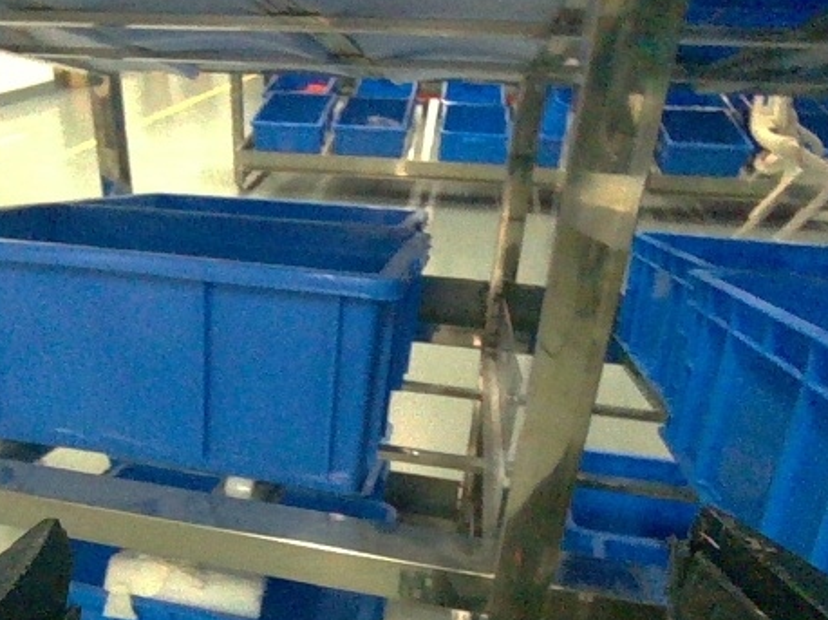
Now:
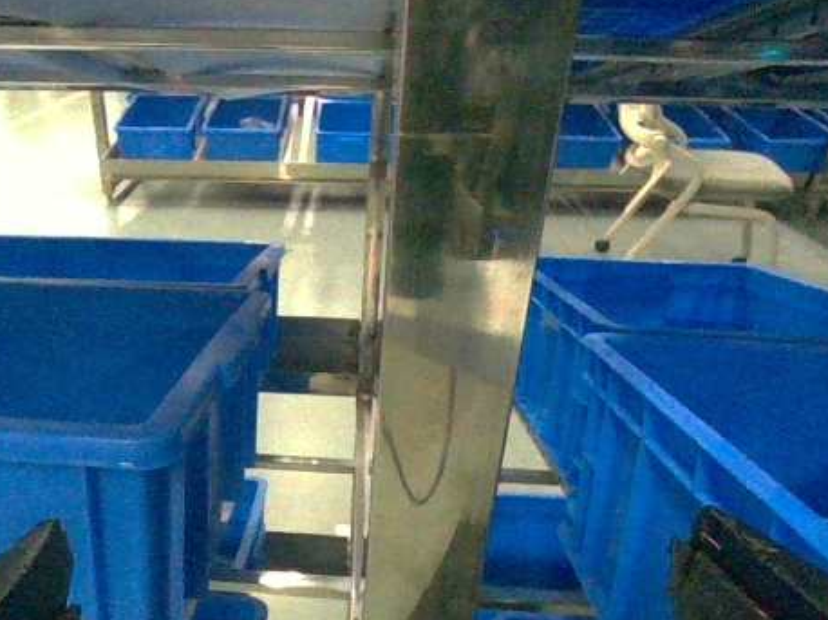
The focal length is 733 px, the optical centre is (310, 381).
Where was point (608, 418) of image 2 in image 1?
[705, 326]
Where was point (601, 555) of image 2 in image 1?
[692, 438]
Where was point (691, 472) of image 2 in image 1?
[763, 341]
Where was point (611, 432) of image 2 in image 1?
[707, 336]
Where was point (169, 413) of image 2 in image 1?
[389, 272]
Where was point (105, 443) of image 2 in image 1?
[353, 281]
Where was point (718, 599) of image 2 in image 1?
on the gripper
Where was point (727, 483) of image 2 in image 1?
[786, 337]
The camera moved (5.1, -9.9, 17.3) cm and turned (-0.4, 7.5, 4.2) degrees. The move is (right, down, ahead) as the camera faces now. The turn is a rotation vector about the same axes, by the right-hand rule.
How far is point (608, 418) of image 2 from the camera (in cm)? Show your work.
Same point in image 1: (705, 326)
Lens distortion: small
Without the rotation = (705, 326) rotated by (0.4, -7.5, -4.2) degrees = (584, 300)
Parallax in y = 300 - 418 = -118 px
Pixels from centre = 300 - 381 = -81 px
Depth = (focal length * move down - pixels from centre * move ahead) / parallax = (733 * (-9.9) - (-81) * 17.3) / (-118) = (-7256.7 - (-1401.3)) / (-118) = -5855.4 / (-118) = 49.6 cm
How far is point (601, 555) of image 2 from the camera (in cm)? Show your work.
Same point in image 1: (692, 438)
Lens distortion: small
Without the rotation = (692, 438) rotated by (0.4, -7.5, -4.2) degrees = (580, 407)
Parallax in y = 407 - 555 = -148 px
Pixels from centre = 407 - 381 = 26 px
Depth = (focal length * move down - pixels from centre * move ahead) / parallax = (733 * (-9.9) - 26 * 17.3) / (-148) = (-7256.7 - 449.8) / (-148) = -7706.5 / (-148) = 52.1 cm
